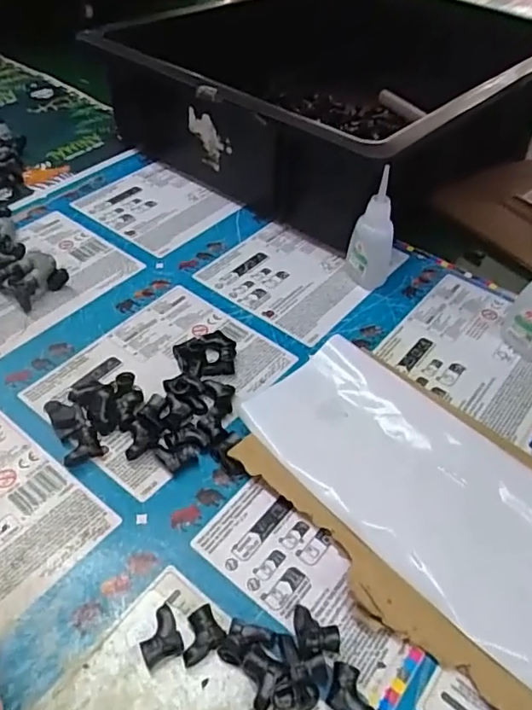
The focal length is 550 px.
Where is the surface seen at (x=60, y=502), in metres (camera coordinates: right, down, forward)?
(-0.104, 0.075, 0.282)

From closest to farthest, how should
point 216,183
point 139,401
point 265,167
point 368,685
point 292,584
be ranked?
point 368,685
point 292,584
point 139,401
point 265,167
point 216,183

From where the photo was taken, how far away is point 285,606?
25.1cm

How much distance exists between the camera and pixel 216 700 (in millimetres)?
224

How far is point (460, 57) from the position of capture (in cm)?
63.4

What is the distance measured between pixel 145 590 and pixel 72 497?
6.4cm

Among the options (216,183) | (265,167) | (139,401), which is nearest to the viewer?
(139,401)

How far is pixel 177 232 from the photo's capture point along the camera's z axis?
442 millimetres

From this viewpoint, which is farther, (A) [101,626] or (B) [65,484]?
(B) [65,484]

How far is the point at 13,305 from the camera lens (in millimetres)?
378

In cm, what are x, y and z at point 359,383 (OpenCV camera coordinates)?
(5.5, 1.7, 32.5)

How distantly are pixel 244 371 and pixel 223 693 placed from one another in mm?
174

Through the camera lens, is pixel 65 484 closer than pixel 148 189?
Yes

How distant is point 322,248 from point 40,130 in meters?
0.322

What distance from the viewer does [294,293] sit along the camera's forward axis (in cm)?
39.7

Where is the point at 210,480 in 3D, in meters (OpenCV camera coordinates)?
(-0.029, 0.066, 0.292)

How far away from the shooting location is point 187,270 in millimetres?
410

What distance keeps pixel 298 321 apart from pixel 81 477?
0.172m

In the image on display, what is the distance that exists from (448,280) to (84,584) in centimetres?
31.5

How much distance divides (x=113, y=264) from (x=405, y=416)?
9.44 inches

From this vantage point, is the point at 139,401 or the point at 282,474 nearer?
the point at 282,474

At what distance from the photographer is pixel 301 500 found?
27.9 centimetres

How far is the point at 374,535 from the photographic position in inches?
10.60
